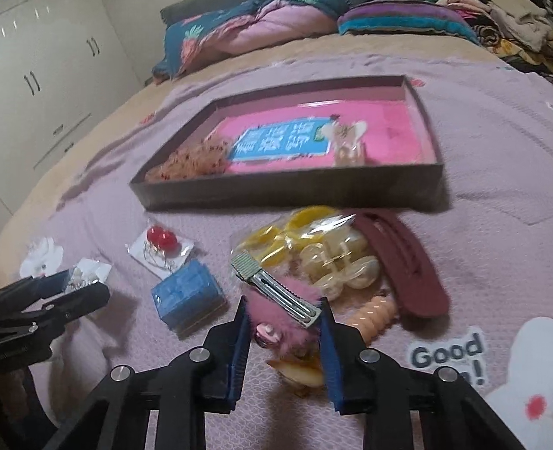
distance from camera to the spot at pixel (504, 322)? ~10 centimeters
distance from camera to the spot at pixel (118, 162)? ~42 centimeters
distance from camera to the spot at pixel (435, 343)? ~11 centimeters
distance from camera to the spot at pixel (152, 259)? ~21 centimeters
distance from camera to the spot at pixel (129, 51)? ~204 centimeters
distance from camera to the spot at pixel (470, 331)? ~11 centimeters
